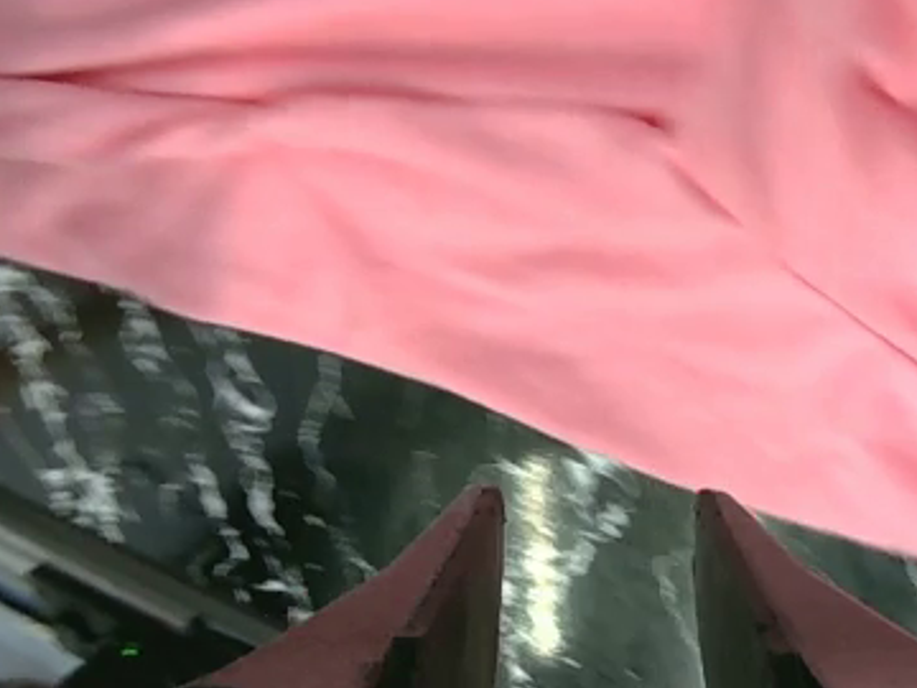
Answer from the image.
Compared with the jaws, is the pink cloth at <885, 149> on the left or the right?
right
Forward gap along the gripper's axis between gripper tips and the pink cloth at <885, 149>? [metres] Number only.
0.085
